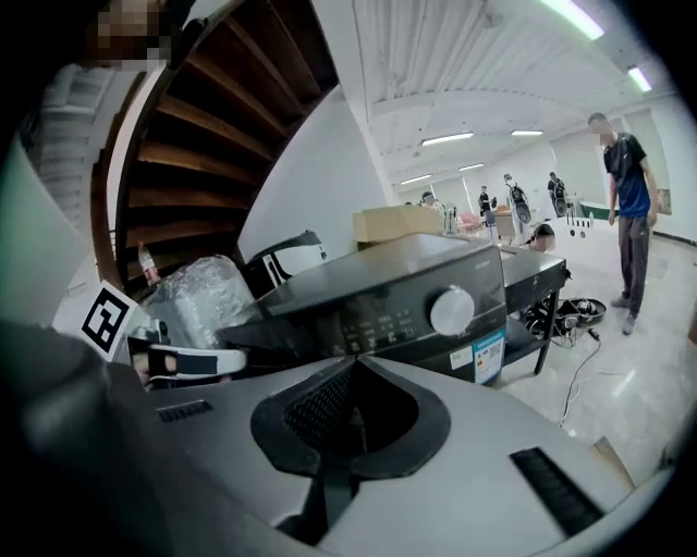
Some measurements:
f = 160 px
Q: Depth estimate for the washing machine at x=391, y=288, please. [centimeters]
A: 20.5 centimeters
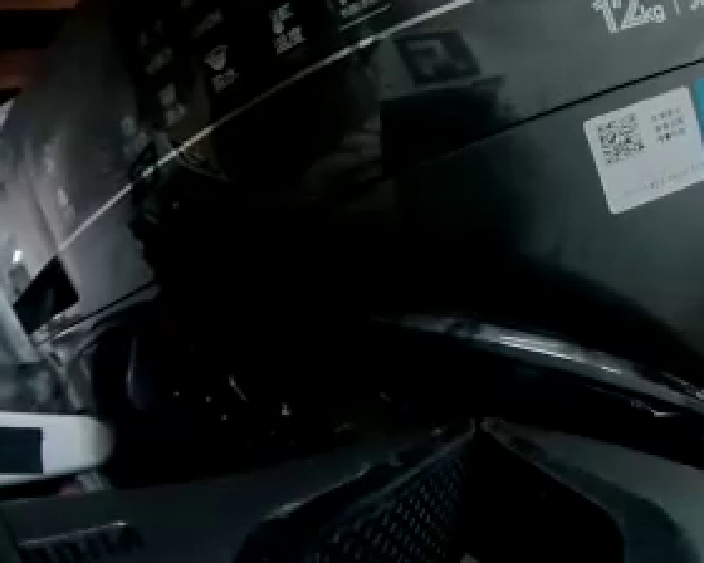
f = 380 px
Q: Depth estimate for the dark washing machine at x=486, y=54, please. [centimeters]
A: 9.3 centimeters
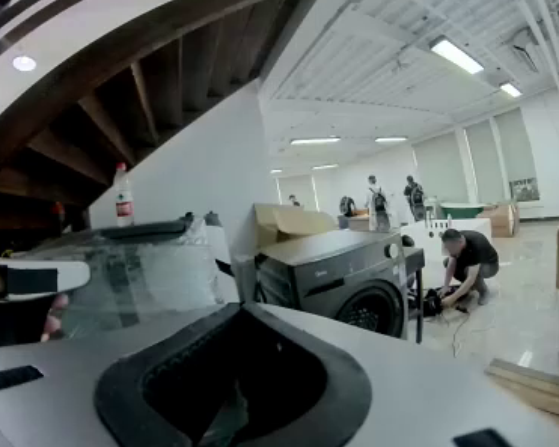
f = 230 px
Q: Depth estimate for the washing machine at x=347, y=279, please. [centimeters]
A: 89.3 centimeters
